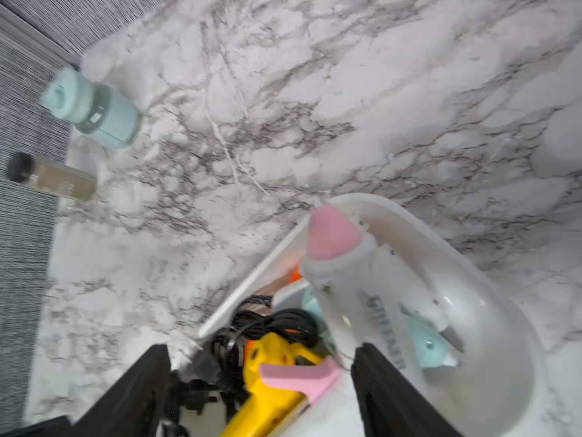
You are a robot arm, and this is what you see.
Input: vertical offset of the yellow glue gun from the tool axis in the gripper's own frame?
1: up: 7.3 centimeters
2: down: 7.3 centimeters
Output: 2
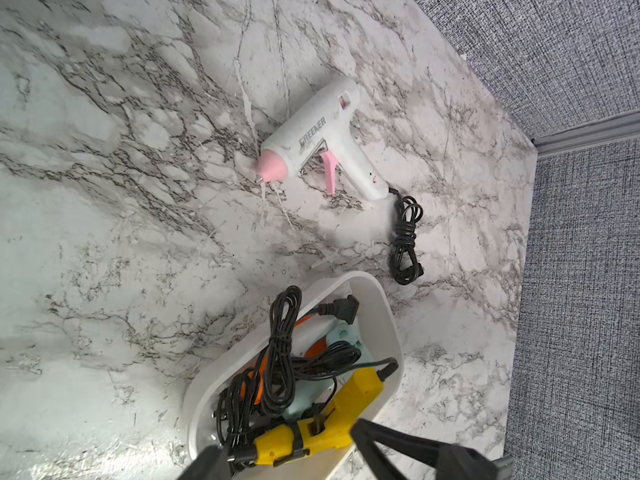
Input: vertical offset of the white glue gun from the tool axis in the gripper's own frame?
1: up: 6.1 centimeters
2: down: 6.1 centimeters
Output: 1
